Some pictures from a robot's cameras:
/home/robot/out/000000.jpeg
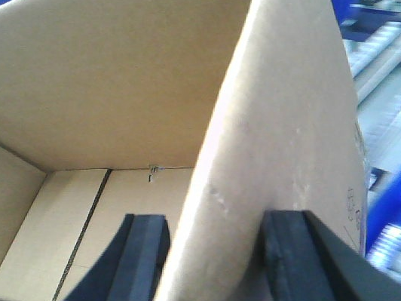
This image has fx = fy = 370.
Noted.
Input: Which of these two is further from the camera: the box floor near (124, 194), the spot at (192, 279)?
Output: The box floor near (124, 194)
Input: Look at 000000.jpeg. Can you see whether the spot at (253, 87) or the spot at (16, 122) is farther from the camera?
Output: The spot at (16, 122)
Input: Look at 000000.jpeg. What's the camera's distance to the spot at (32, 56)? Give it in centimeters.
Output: 27.1cm
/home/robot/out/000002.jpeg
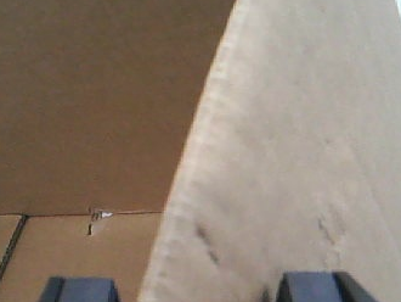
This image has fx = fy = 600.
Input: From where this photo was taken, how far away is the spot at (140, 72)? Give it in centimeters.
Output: 27.2cm
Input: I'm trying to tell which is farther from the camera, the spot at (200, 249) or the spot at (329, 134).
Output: The spot at (329, 134)
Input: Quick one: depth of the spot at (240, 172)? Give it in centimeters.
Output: 10.2cm
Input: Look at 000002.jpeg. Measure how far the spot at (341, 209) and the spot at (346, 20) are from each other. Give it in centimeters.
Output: 5.0cm
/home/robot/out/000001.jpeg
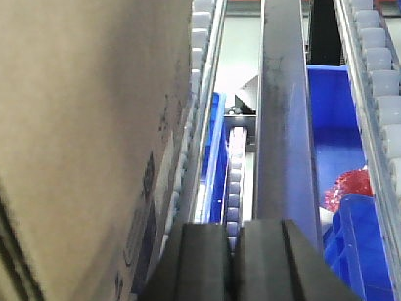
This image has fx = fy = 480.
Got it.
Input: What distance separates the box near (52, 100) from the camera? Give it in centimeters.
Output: 10.2cm
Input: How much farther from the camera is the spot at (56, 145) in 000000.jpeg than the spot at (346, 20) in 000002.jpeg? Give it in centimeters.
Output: 24.0cm
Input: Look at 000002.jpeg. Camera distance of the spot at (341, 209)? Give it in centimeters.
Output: 15.1cm
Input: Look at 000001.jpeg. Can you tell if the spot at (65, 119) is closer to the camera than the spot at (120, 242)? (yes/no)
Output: Yes
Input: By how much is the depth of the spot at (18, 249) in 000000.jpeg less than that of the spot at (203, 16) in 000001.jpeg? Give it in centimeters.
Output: 7.0cm
